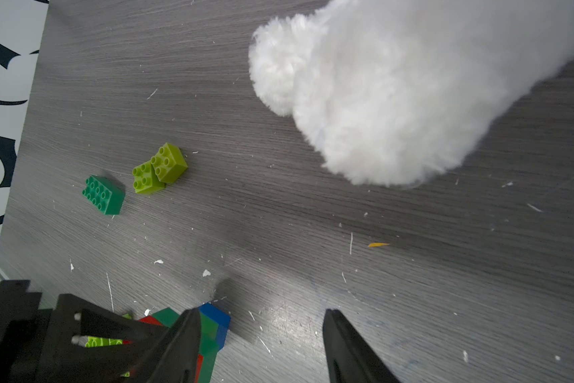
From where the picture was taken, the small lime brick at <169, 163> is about 10.2 inches away.
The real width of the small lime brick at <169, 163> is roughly 1.5 inches.
